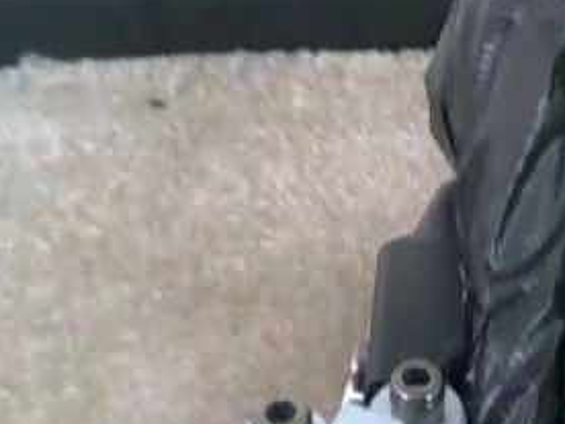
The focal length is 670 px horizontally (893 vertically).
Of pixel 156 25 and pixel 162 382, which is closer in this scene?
pixel 162 382

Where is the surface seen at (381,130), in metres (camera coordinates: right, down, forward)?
(0.070, -0.042, 0.456)

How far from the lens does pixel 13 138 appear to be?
0.44 m

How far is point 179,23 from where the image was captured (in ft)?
1.47

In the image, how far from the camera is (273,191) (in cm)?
43.0

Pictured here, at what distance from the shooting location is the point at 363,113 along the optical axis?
0.46 metres

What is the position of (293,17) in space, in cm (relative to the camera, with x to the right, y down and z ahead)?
(1.0, -9.8, 45.5)

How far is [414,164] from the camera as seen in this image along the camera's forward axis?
446mm

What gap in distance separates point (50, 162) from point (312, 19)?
17.5 centimetres

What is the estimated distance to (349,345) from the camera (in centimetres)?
39.0

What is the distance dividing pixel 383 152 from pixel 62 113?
20.2cm

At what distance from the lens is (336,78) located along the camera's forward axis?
47.0 centimetres

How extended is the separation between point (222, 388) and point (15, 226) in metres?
0.14

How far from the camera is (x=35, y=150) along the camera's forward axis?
0.43m

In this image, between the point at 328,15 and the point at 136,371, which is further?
the point at 328,15

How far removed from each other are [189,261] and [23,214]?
95 millimetres

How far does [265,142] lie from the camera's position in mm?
445

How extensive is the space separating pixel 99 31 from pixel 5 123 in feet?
0.23

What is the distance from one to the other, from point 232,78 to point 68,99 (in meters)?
0.10

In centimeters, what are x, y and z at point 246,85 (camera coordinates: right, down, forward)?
(-2.1, -6.4, 46.2)
